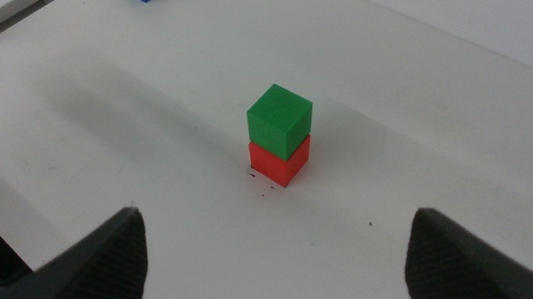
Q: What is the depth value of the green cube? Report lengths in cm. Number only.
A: 43
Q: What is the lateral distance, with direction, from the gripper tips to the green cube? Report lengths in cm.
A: 2 to the right
